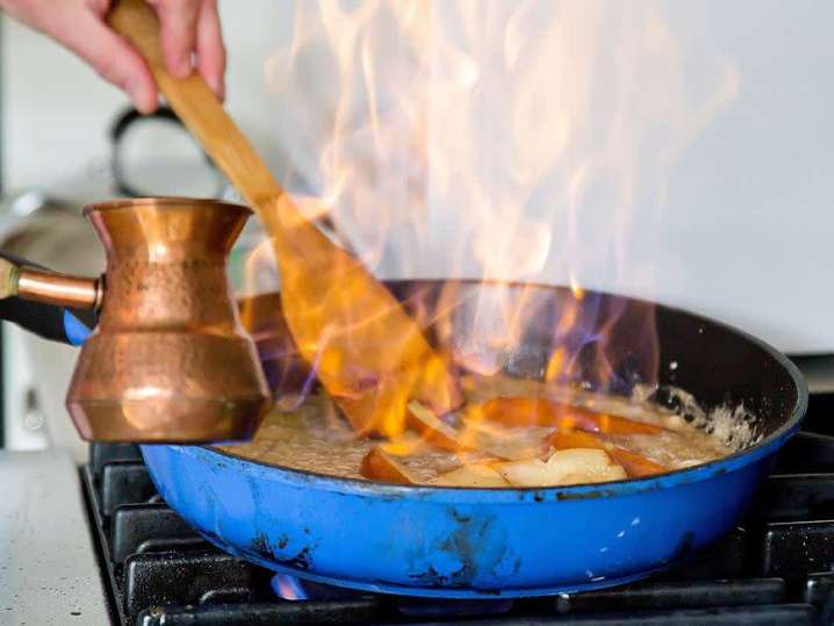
Operator: how wide the hammered copper pot at pixel (162, 328) is in cm? Tell me briefly.
Robot: The width of the hammered copper pot at pixel (162, 328) is 8.1 cm.
Operator: What is the depth value of the pan rim at pixel (572, 488) in cm? Tell me briefly.
Robot: The camera sees the pan rim at pixel (572, 488) at a depth of 66.8 cm.
Operator: I want to know how far the blue skillet at pixel (501, 518) is from the camera. Measure in cm. Tell me briefly.
Robot: In this image, the depth of the blue skillet at pixel (501, 518) is roughly 67.8 cm.
Operator: What size is the pan rim at pixel (572, 488) along its longest edge in cm? Tell me briefly.
Robot: The overall length of the pan rim at pixel (572, 488) works out to 26.1 cm.
